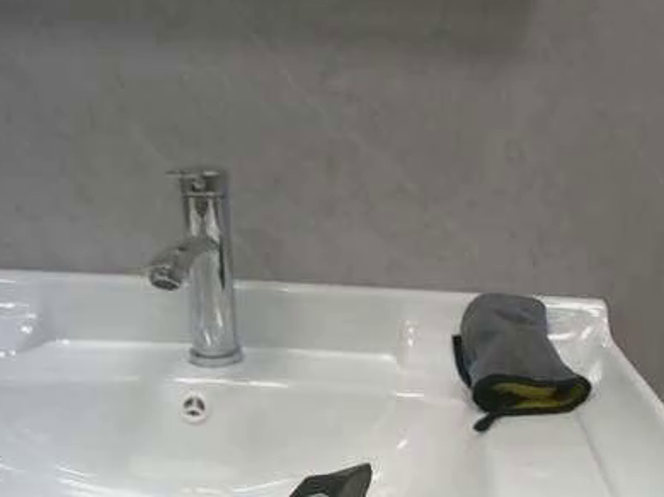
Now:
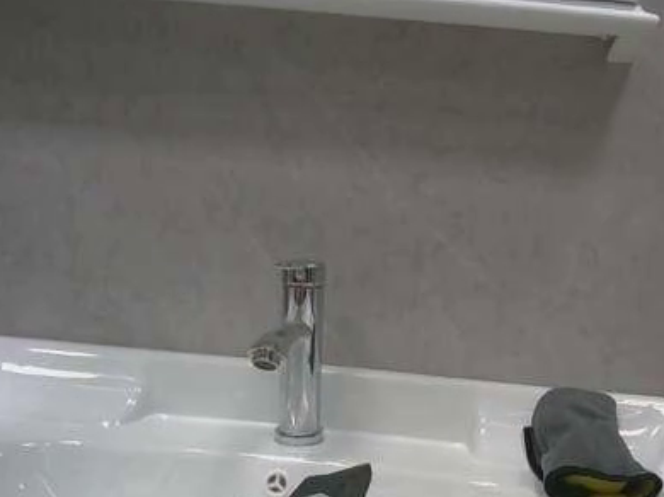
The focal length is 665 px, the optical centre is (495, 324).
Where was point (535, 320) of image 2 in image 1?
[460, 224]
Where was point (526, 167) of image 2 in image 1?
[444, 57]
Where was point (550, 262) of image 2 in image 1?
[474, 162]
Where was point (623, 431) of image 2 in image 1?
[553, 335]
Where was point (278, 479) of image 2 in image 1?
[195, 402]
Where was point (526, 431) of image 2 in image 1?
[455, 340]
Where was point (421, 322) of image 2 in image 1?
[339, 230]
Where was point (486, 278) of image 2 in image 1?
[406, 180]
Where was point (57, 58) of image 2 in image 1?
out of view
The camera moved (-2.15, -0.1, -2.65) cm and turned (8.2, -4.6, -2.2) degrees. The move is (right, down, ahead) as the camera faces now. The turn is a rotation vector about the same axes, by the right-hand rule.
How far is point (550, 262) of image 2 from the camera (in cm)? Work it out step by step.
In image 1: (474, 162)
Lens distortion: small
Without the rotation = (474, 162) rotated by (-8.2, 4.6, 2.2) degrees = (532, 260)
Shift in x = 532 − 550 = -18 px
Pixels from centre = 532 − 495 = 37 px
Depth = (focal length × move right − pixels from centre × move ahead) ÷ shift = (665 × (-2.15) − 37 × (-2.65)) ÷ (-18) = (-1429.75 − (-98.05)) ÷ (-18) = -1331.7 ÷ (-18) = 74.0 cm
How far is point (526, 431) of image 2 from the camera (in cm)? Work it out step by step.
In image 1: (455, 340)
Lens distortion: small
Without the rotation = (455, 340) rotated by (-8.2, 4.6, 2.2) degrees = (506, 436)
Shift in x = 506 − 526 = -20 px
Pixels from centre = 506 − 495 = 11 px
Depth = (focal length × move right − pixels from centre × move ahead) ÷ shift = (665 × (-2.15) − 11 × (-2.65)) ÷ (-20) = (-1429.75 − (-29.15)) ÷ (-20) = -1400.6 ÷ (-20) = 70.0 cm
